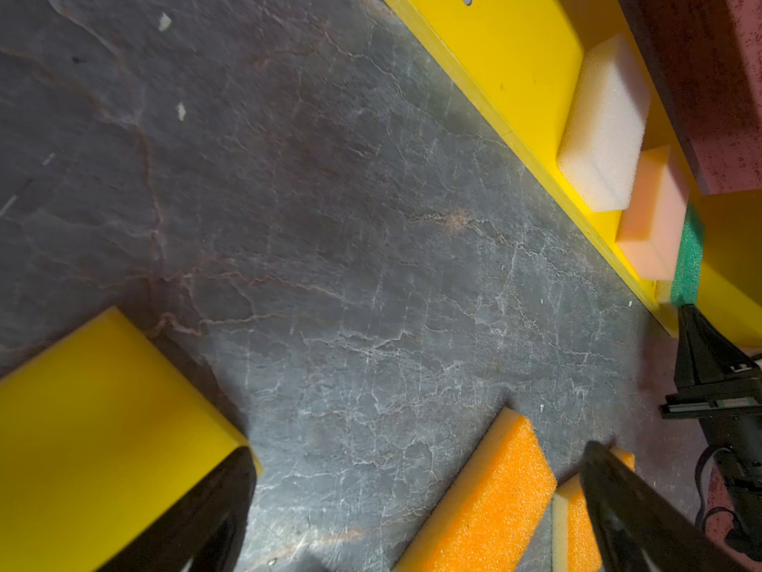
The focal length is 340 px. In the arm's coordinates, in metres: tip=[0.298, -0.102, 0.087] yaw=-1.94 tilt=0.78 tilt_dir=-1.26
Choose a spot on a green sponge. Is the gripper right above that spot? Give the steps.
Green sponge: pixel (679, 292)
Where the gripper would land: (310, 387)
Offset right in the picture ≈ 0.400 m
Offset up in the picture ≈ 0.025 m
Picture right, in the arm's axes = (cos(yaw), sin(yaw)) = (cos(-1.94), sin(-1.94)) = (-0.361, -0.933)
Picture up, in the arm's axes = (-sin(yaw), cos(yaw)) = (0.933, -0.361)
Move = offset right * picture right + offset up * picture up = 0.400 * (-0.361, -0.933) + 0.025 * (0.933, -0.361) = (-0.121, -0.382) m
Goal = tip + move = (0.298, -0.102) + (-0.121, -0.382) = (0.177, -0.484) m
Length of the move = sqrt((-0.121)^2 + (-0.382)^2) = 0.401 m
Lined up (within 0.02 m)? 0.401 >= 0.02, so no
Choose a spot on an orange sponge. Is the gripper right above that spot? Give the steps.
Orange sponge: pixel (652, 219)
Where the gripper would land: (310, 387)
Offset right in the picture ≈ 0.296 m
Offset up in the picture ≈ 0.091 m
Picture right, in the arm's axes = (cos(yaw), sin(yaw)) = (cos(-1.94), sin(-1.94)) = (-0.361, -0.933)
Picture up, in the arm's axes = (-sin(yaw), cos(yaw)) = (0.933, -0.361)
Move = offset right * picture right + offset up * picture up = 0.296 * (-0.361, -0.933) + 0.091 * (0.933, -0.361) = (-0.022, -0.309) m
Goal = tip + move = (0.298, -0.102) + (-0.022, -0.309) = (0.276, -0.411) m
Length of the move = sqrt((-0.022)^2 + (-0.309)^2) = 0.310 m
Lined up (within 0.02 m)? 0.310 >= 0.02, so no
